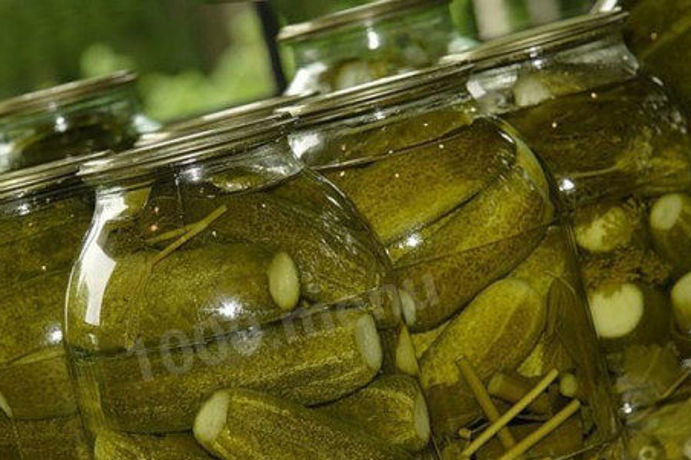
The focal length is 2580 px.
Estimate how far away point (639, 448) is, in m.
1.177
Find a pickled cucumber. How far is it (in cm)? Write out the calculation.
Position in the image: (239, 361)
Opposite edges: (80, 398), (379, 343)
Apparent span = √((379 − 80)² + (398 − 343)²) = 304 px
Physical span ≈ 11.9 cm
Distance from the camera = focal length × physical span ÷ apparent span = 2580 × 11.9 ÷ 304 = 101.0 cm
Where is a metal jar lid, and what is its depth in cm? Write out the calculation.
Position in the image: (187, 149)
Opposite edges: (81, 176), (294, 121)
Apparent span = √((294 − 81)² + (176 − 121)²) = 220 px
Physical span ≈ 8.6 cm
Distance from the camera = focal length × physical span ÷ apparent span = 2580 × 8.6 ÷ 220 = 100.9 cm
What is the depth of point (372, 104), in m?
1.083
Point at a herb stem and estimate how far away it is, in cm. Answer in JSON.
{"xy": [503, 430], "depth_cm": 109.1}
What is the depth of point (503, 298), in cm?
108.6
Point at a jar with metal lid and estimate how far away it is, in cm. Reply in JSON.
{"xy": [480, 307], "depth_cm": 108.6}
